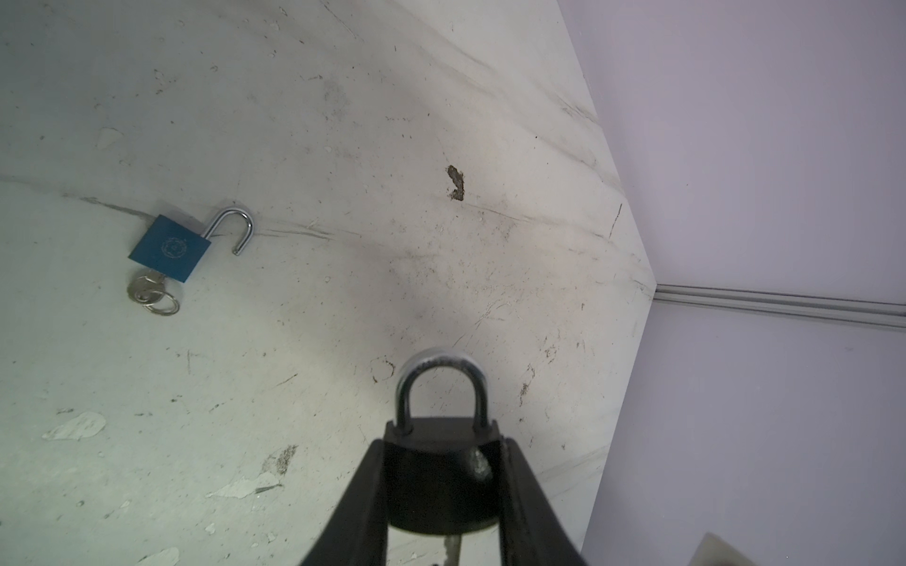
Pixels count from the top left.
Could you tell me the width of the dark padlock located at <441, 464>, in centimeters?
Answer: 3.1
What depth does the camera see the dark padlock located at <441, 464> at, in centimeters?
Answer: 8.0
